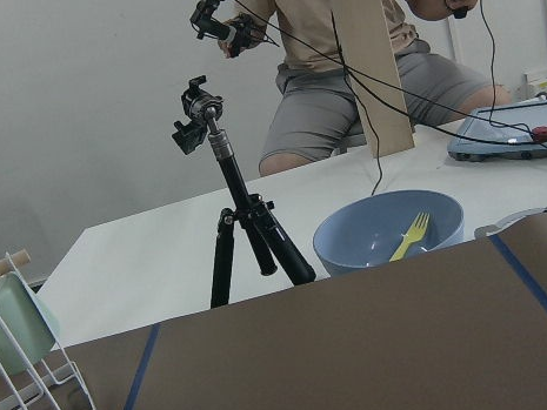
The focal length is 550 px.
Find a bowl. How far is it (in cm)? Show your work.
Pixel: (359, 237)
Opposite edges: (314, 246), (461, 208)
Apparent span = sqrt((461 - 314)^2 + (246 - 208)^2) = 152 px
Real span: about 19.4 cm
Depth = focal length * real span / apparent span = 550 * 19.4 / 152 = 70.2 cm
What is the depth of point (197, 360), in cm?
56.0
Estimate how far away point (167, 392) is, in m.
0.53
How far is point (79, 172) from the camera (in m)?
2.58
